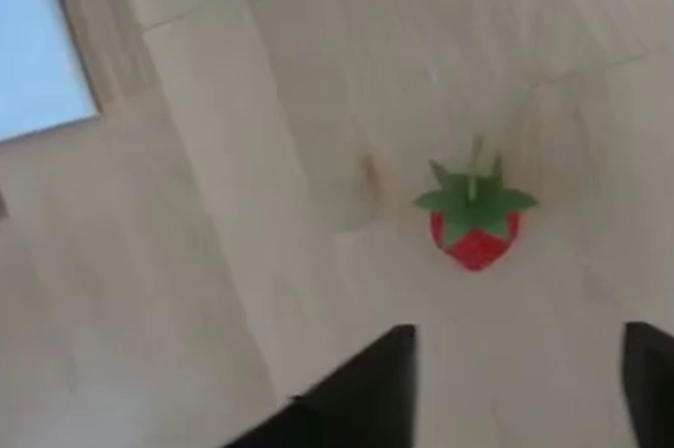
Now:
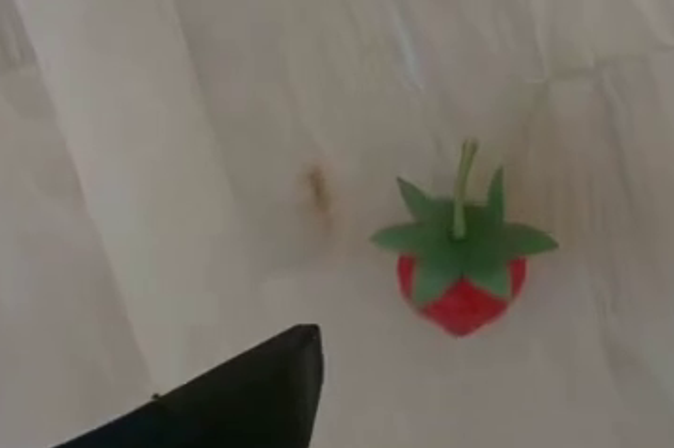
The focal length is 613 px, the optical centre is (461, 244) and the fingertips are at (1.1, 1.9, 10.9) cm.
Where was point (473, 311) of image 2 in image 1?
[484, 252]
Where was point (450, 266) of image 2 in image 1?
[467, 220]
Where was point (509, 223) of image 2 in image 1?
[506, 189]
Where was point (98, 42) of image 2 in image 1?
[207, 68]
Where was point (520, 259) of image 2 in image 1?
[515, 213]
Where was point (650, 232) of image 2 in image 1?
[608, 193]
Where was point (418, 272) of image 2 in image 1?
[445, 225]
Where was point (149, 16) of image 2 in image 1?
[244, 48]
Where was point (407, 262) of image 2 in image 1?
[437, 218]
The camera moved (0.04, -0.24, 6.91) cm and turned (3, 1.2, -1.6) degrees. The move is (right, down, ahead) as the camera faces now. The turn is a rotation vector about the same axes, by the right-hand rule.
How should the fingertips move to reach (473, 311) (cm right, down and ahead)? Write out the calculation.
Match in image 1: (484, 252)
Lens distortion: small
Without the rotation = (484, 252) rotated by (-3, -1.2, 1.6) degrees = (471, 285)
Parallax in y = 285 − 311 = -26 px
Pixels from centre = 285 − 244 = 41 px
Depth = (focal length × move down − pixels from centre × move ahead) / parallax = (613 × (-0.24) − 41 × 6.91) / (-26) = (-147.12 − 283.31) / (-26) = -430.43 / (-26) = 16.6 cm
Right of the camera = (x − centre x) × depth / focal length = (473 − 461) × 16.6 / 613 = 0.3 cm
Down from the camera = (y − centre y) × depth / focal length = (311 − 244) × 16.6 / 613 = 1.8 cm
Offset = (right, down, depth) − fingertips = (0.3, 1.8, 16.6) − (1.1, 1.9, 10.9) = (-0.8, -0.1, 5.7) cm
If I closed now, would that point be between the fingertips? no
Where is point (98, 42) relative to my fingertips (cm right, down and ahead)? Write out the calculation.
Match in image 1: (207, 68)
Lens distortion: small
Without the rotation = (207, 68) rotated by (-3, -1.2, 1.6) degrees = (200, 94)
Parallax in x = 200 − 98 = 102 px
Pixels from centre = 200 − 461 = -261 px
Depth = (focal length × move right − pixels from centre × move ahead) / parallax = (613 × 0.04 − (-261) × 6.91) / 102 = (24.52 − (-1803.51)) / 102 = 1828.03 / 102 = 17.9 cm
Right of the camera = (x − centre x) × depth / focal length = (98 − 461) × 17.9 / 613 = -10.6 cm
Down from the camera = (y − centre y) × depth / focal length = (42 − 244) × 17.9 / 613 = -5.9 cm
Offset = (right, down, depth) − fingertips = (-10.6, -5.9, 17.9) − (1.1, 1.9, 10.9) = (-11.7, -7.8, 7.0) cm
If I closed now, would that point be between the fingertips? no
